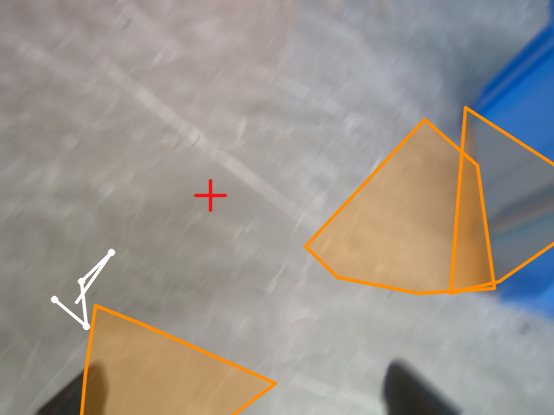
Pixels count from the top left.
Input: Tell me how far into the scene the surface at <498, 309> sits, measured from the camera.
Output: 28 cm
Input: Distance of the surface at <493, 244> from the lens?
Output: 28 cm
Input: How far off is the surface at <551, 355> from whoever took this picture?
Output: 27 cm
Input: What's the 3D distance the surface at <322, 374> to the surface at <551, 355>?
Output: 20 cm
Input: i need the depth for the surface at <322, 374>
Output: 22 cm
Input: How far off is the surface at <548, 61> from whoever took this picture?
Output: 27 cm
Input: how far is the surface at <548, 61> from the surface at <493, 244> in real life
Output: 15 cm
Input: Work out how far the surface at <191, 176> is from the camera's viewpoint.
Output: 27 cm
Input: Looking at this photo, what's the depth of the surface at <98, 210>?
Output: 24 cm
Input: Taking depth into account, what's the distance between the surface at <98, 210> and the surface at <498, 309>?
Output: 37 cm
